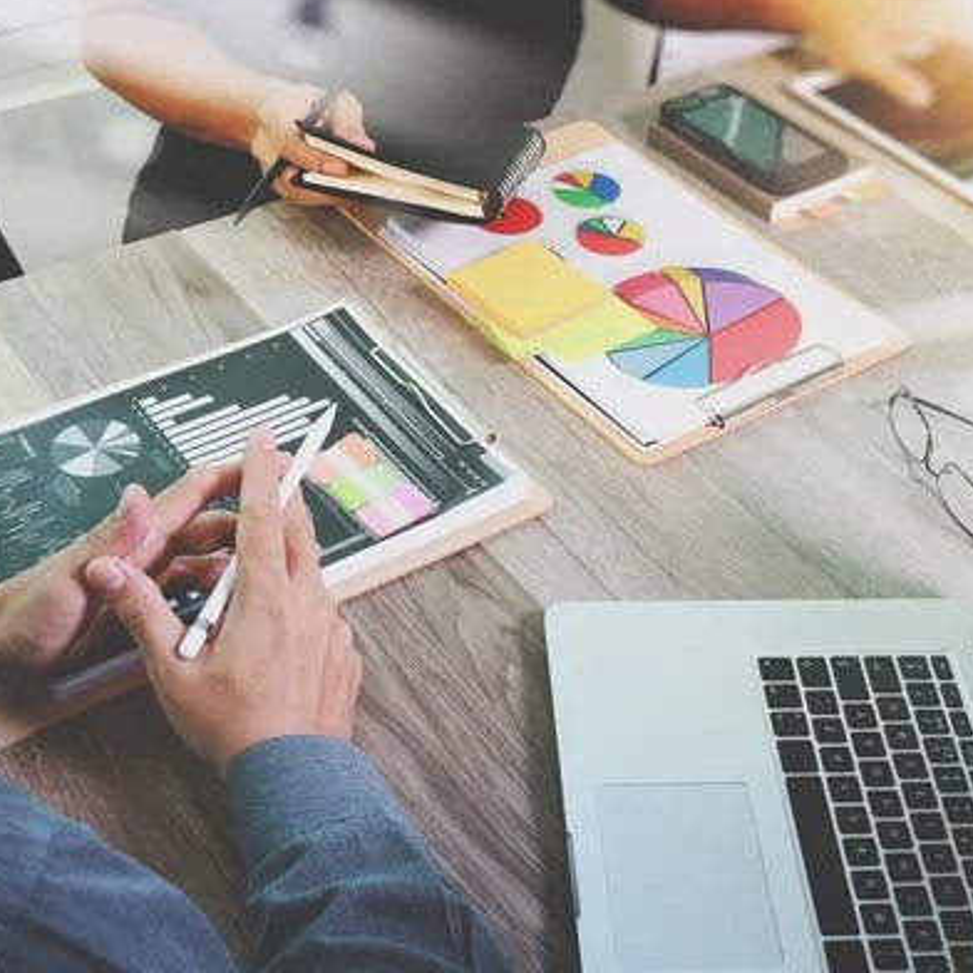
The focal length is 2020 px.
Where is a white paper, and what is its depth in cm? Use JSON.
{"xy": [663, 246], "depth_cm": 108.0}
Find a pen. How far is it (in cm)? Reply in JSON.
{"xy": [232, 572], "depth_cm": 86.1}
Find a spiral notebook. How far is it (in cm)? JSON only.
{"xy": [430, 172], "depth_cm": 107.1}
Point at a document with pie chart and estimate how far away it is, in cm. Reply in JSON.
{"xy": [212, 425], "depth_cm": 95.9}
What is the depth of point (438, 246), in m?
1.077
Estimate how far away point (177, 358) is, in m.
1.009
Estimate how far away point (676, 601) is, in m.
0.908
